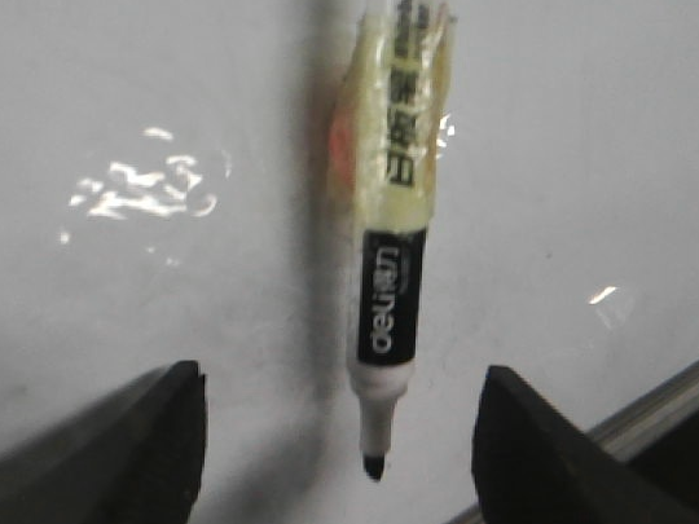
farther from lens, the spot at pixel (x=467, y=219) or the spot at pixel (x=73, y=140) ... the spot at pixel (x=467, y=219)
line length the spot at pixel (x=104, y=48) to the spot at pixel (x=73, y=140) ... 1.7cm
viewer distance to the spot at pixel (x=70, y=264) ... 11.6cm
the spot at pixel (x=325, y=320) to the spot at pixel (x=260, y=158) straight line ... 4.3cm
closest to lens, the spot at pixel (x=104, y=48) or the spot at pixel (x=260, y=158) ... the spot at pixel (x=104, y=48)
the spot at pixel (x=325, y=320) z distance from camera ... 15.1cm
